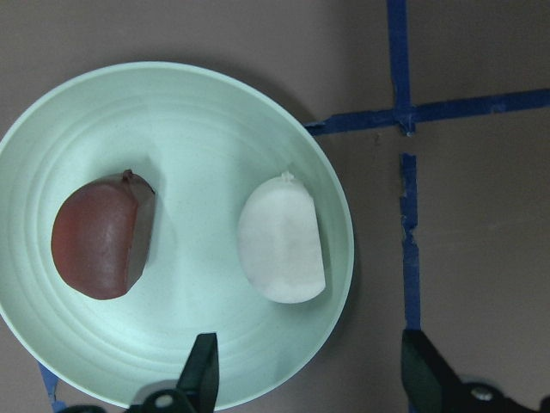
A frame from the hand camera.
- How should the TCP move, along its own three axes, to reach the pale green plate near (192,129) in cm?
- Go 5.9 cm left, 9.3 cm up and 6.5 cm forward.
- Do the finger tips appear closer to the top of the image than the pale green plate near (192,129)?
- No.
